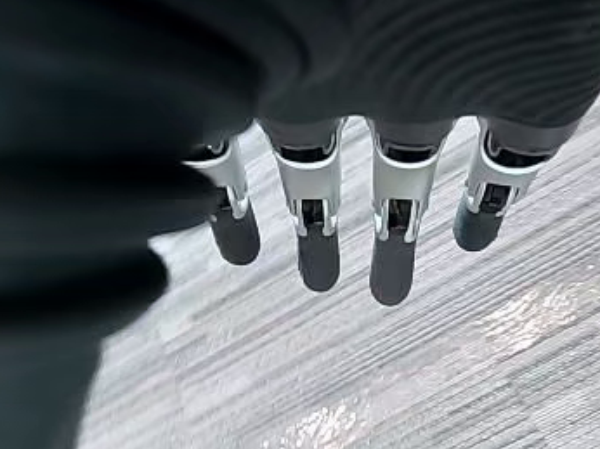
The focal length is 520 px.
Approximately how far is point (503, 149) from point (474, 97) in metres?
0.043

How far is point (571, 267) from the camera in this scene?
21.31 inches

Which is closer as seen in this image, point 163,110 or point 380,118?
point 163,110

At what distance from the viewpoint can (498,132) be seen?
0.110 m

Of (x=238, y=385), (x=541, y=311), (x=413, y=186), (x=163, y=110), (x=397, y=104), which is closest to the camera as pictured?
(x=163, y=110)

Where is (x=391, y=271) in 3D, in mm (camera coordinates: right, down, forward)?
(30, 15, 170)

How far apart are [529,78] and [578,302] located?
52.7cm

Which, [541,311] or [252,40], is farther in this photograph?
[541,311]

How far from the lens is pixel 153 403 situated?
69.7 centimetres

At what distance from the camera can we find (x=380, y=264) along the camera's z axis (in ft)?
0.556

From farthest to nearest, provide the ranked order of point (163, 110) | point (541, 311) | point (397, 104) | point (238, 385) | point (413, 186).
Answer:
point (238, 385)
point (541, 311)
point (413, 186)
point (397, 104)
point (163, 110)

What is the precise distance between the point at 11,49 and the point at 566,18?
0.200ft

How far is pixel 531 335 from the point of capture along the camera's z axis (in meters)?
0.530

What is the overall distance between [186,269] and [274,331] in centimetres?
17.4

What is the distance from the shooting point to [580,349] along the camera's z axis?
505 mm

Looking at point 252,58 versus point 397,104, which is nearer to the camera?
point 252,58

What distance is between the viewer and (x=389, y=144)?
4.96 inches

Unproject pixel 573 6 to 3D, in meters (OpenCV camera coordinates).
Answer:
(0.033, -0.026, 0.065)

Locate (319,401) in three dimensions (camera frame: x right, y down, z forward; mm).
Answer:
(23, 210, 599)

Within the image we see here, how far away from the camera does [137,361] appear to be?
734 millimetres

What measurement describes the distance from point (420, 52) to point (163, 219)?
40 millimetres

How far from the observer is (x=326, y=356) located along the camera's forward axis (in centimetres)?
61.7
